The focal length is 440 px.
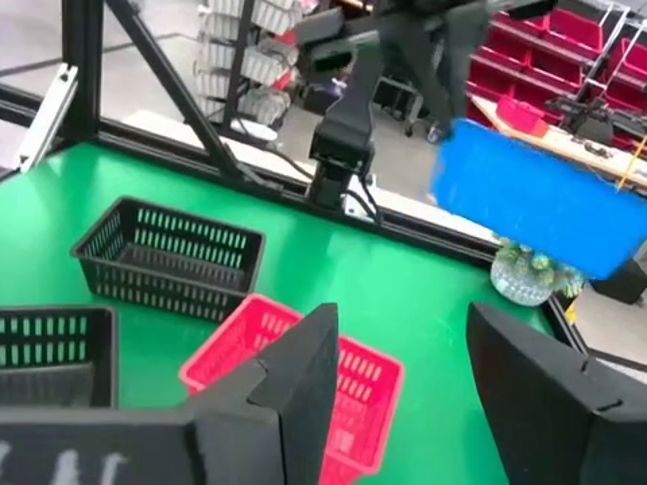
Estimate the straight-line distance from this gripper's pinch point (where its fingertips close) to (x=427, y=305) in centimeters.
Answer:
46.5

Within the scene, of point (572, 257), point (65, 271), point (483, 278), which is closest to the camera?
point (572, 257)

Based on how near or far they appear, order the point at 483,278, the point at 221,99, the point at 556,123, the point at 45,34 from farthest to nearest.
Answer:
1. the point at 45,34
2. the point at 556,123
3. the point at 221,99
4. the point at 483,278

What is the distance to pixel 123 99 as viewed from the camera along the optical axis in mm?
2722

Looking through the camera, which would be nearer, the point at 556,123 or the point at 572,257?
the point at 572,257

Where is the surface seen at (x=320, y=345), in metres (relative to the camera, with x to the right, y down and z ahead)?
(0.000, 0.019, 0.080)

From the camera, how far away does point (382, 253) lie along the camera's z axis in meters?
0.628

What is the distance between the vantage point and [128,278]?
0.394m

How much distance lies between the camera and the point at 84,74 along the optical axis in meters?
0.599

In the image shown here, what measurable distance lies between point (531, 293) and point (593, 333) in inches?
78.62

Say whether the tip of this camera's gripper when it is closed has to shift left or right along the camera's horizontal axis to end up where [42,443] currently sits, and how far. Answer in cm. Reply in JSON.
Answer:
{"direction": "left", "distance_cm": 4.3}

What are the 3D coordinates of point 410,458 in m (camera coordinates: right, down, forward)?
(0.074, 0.182, 0.362)

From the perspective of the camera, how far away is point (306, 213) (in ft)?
2.173

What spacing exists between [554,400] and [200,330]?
386mm

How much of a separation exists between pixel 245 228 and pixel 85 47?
0.332 m

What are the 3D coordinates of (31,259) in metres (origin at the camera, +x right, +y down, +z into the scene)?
(-0.272, 0.016, 0.432)

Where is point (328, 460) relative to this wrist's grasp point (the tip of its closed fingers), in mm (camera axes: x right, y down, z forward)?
(-16, 124, 180)

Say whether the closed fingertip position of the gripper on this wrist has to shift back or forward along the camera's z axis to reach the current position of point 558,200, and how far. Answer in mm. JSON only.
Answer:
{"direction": "forward", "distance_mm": 157}

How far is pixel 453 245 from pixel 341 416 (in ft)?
1.283

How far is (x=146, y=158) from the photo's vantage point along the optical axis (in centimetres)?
64.8

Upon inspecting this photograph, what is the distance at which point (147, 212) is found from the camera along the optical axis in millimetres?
471

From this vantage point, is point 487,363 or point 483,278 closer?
point 487,363

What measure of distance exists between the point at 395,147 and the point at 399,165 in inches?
16.09

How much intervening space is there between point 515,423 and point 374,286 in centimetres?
47.9

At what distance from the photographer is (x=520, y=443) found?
0.248 feet

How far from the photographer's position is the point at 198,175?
0.651 meters

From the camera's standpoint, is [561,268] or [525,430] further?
[561,268]
